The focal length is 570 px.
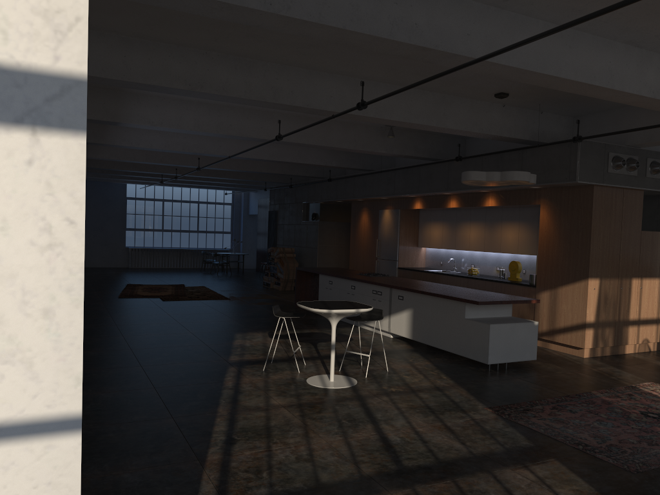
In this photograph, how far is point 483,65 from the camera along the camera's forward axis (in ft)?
17.8

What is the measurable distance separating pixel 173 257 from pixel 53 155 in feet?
82.0

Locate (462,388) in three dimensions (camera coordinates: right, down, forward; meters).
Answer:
(1.31, 1.55, 6.91)

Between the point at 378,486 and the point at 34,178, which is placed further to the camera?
the point at 378,486

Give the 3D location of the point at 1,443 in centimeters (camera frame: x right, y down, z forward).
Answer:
(-70, 37, 114)

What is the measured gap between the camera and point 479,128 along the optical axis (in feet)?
29.3

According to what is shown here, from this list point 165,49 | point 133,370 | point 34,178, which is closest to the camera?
point 34,178

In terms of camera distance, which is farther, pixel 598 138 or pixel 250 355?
pixel 598 138

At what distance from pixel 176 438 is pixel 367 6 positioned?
3.98 meters

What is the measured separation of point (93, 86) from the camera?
29.3ft

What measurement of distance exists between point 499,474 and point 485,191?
23.8ft

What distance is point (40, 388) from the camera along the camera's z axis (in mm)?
1166

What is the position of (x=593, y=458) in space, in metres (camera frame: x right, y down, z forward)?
(2.03, 1.68, 4.83)

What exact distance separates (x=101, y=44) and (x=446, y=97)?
4.77m

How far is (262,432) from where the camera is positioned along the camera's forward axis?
515 cm

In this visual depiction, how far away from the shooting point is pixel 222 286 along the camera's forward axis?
58.8 feet

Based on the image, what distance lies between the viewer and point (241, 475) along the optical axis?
4.24 metres

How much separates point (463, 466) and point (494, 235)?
7.61 meters

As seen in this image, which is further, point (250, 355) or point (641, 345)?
point (641, 345)

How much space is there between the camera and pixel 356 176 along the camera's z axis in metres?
14.7

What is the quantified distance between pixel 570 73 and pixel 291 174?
38.3ft

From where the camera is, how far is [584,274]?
352 inches

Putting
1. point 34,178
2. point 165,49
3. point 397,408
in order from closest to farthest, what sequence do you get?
point 34,178
point 397,408
point 165,49
